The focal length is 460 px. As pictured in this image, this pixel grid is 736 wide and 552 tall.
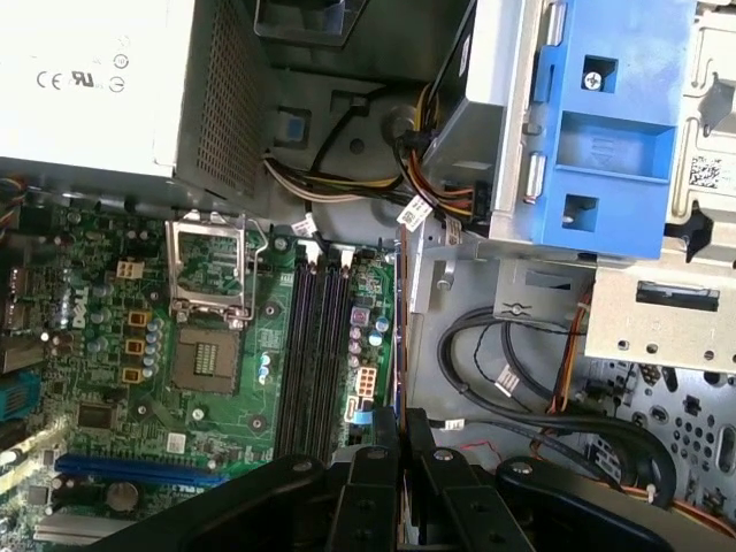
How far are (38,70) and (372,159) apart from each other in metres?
0.190

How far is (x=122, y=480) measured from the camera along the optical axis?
0.954 ft

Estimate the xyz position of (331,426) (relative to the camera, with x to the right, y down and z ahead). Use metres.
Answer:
(-0.024, 0.093, 0.293)

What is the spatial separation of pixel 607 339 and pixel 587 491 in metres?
0.070

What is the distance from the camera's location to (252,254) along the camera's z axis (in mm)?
282

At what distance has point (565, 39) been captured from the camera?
14.0 cm

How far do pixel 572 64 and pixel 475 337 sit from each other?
0.666 feet

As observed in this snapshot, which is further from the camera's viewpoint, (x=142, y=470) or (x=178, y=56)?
(x=142, y=470)

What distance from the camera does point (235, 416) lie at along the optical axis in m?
0.296

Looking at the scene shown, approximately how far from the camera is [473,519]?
8.4 cm

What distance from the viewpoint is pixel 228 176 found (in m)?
0.207

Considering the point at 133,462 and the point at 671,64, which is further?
the point at 133,462

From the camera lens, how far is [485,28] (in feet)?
0.484

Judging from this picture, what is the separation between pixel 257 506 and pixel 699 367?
15.0 cm

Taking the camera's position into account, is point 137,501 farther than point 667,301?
Yes

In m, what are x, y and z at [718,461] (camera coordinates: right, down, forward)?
(0.165, 0.085, 0.213)

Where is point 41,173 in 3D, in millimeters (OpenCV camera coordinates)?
(-133, -44, 182)

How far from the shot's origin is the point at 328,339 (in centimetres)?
28.8

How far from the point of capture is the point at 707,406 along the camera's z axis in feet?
0.731

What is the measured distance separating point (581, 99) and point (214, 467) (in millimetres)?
289

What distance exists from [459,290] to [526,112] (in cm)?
17.6
